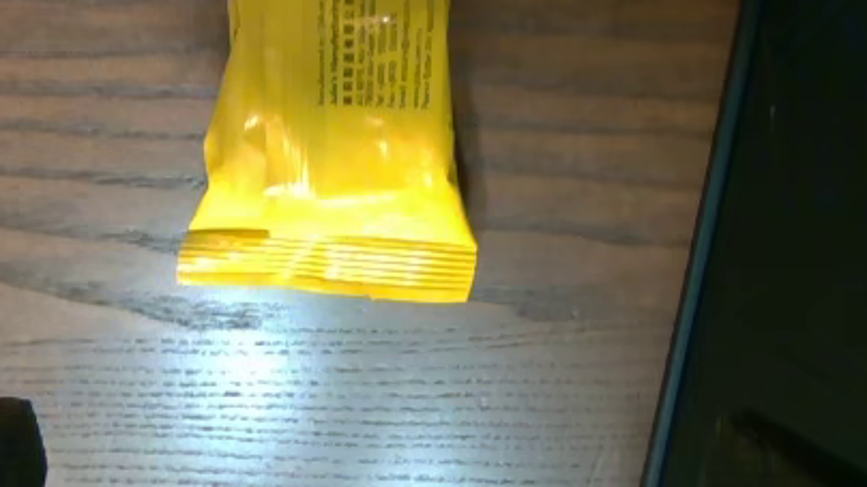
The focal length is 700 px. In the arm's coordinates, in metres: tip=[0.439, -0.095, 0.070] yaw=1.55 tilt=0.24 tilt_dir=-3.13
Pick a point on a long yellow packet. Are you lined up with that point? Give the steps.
Long yellow packet: at (331, 204)
Where the gripper would land: (366, 287)
Error right in the image ~ -0.007 m
Error up in the image ~ 0.020 m
Image right, in the arm's axes = (cos(yaw), sin(yaw)) = (cos(1.55), sin(1.55)) = (0.021, 1.000)
Image up, in the arm's axes = (-sin(yaw), cos(yaw)) = (-1.000, 0.021)
Move = error right * image right + error up * image up = -0.007 * (0.021, 1.000) + 0.020 * (-1.000, 0.021) = (-0.020, -0.007) m
New position = tip + move = (0.439, -0.095) + (-0.020, -0.007) = (0.419, -0.102) m
Length of the move = sqrt((-0.020)**2 + (-0.007)**2) = 0.021 m
Lined up (within 0.02 m)? 0.021 >= 0.02, so no
